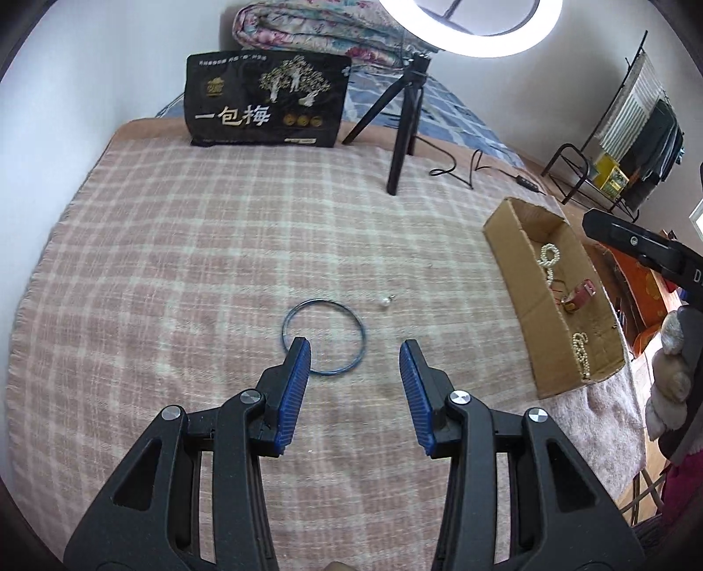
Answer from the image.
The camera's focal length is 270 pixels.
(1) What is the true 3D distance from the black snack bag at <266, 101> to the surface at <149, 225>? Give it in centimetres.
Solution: 22.5 centimetres
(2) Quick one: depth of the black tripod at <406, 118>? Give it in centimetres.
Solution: 30.7 centimetres
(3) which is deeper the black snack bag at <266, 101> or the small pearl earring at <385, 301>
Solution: the black snack bag
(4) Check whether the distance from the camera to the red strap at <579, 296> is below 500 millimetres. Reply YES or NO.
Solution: YES
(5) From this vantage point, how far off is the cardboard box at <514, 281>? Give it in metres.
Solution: 0.285 metres
